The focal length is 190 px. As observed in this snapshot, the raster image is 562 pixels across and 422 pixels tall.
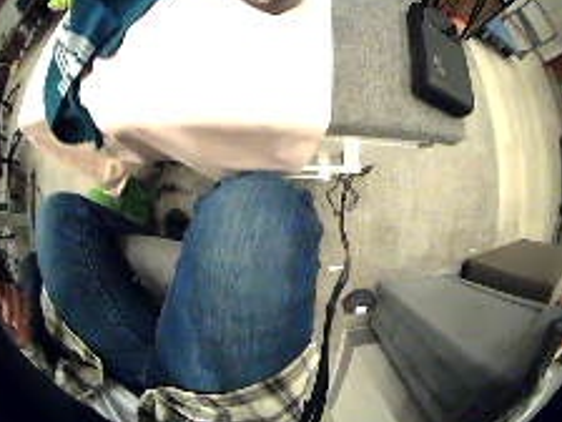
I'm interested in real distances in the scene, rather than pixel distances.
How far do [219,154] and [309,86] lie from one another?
11.0 cm

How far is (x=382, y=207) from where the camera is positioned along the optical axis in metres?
0.738

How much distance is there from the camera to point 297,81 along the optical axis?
12.4cm

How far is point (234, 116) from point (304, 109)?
0.054 meters

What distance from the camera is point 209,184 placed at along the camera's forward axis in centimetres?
70.5

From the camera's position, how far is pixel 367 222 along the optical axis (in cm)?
75.4

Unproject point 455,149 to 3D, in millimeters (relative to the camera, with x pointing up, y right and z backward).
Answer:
(258, 841, -657)

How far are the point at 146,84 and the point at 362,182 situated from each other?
765 mm

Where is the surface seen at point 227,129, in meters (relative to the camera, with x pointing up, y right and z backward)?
(0.064, -0.044, -0.139)

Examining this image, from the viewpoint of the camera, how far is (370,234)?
75.9 cm

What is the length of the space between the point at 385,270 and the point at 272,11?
3.028 feet

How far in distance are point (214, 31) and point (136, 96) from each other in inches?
3.92

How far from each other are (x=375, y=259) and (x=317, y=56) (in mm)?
825

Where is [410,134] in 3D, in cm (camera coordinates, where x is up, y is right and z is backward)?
(6.5, 11.6, -13.8)

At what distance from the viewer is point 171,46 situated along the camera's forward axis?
127mm

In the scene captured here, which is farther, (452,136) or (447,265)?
(447,265)

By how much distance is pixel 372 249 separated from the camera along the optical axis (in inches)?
30.11

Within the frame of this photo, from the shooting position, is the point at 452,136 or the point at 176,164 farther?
the point at 176,164

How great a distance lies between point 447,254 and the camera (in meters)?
0.728

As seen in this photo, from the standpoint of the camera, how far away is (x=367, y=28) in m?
0.124

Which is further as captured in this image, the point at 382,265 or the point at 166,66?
the point at 382,265
